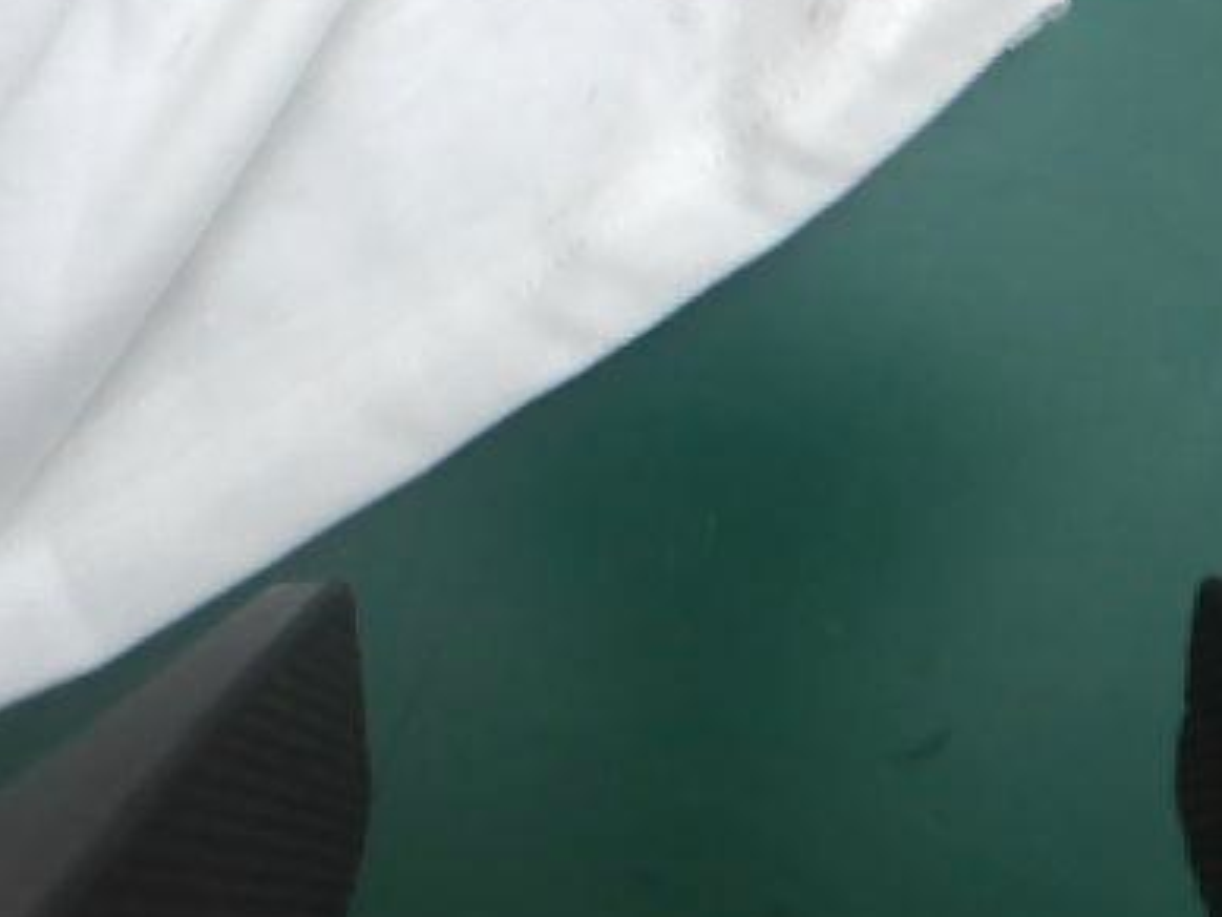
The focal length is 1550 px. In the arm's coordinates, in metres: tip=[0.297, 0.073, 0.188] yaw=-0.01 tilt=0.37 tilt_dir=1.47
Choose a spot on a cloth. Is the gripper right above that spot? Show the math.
Cloth: pixel (297, 11)
Going straight down, the gripper lands at: (728, 504)
Error right in the image ≈ -0.061 m
Error up in the image ≈ 0.068 m
Image right, in the arm's axes = (cos(yaw), sin(yaw)) = (cos(-0.01), sin(-0.01)) = (1.000, -0.010)
Image up, in the arm's axes = (-sin(yaw), cos(yaw)) = (0.010, 1.000)
Move = error right × image right + error up × image up = -0.061 × (1.000, -0.010) + 0.068 × (0.010, 1.000) = (-0.060, 0.069) m
Goal = tip + move = (0.297, 0.073) + (-0.060, 0.069) = (0.237, 0.142) m
Distance to move = √((-0.060)² + 0.069²) = 0.091 m
Lined up (within 0.02 m)? 0.091 ≥ 0.02, so no
